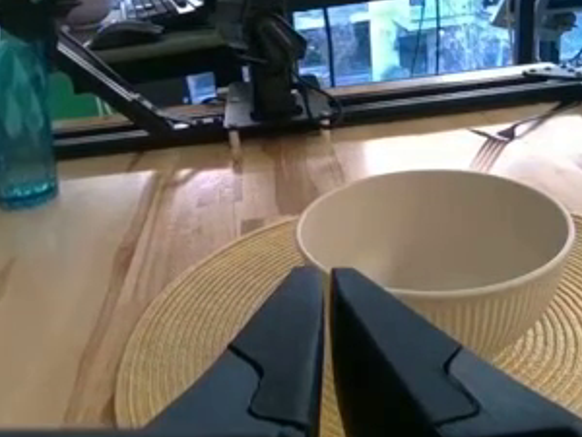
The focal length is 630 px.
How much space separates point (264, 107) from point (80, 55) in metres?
0.23

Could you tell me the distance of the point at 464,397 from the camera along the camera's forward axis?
64 mm

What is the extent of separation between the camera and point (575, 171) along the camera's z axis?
0.58 meters

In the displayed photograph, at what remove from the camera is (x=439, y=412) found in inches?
2.42

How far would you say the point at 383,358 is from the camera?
7.4 cm

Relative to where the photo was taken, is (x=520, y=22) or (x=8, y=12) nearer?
(x=8, y=12)

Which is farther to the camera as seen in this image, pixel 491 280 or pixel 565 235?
pixel 491 280

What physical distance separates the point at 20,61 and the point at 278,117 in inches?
11.48

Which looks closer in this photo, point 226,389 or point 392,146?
point 226,389

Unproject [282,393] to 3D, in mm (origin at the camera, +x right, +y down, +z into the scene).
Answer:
(-1, 18, 65)

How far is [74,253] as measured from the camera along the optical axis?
1.738ft

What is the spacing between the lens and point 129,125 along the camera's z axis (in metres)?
0.80

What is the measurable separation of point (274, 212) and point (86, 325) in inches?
7.80

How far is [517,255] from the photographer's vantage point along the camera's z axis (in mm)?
368

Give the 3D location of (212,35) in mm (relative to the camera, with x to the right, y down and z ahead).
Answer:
(-132, -307, 1038)

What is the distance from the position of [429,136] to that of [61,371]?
0.47m

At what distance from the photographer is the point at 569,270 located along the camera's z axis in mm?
431
